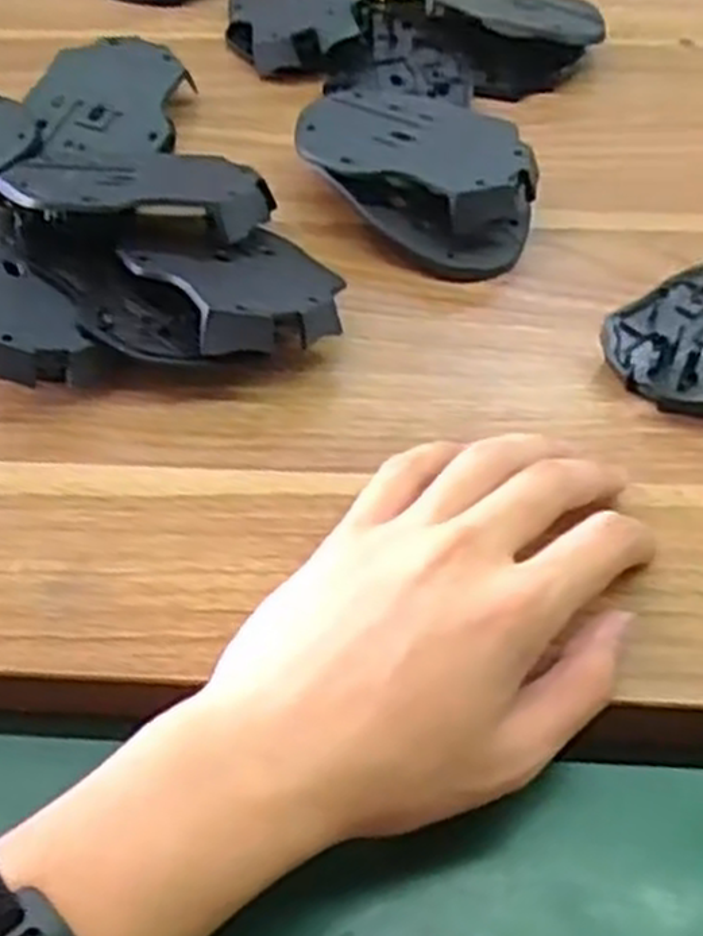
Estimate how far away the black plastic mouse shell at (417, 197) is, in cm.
47.8
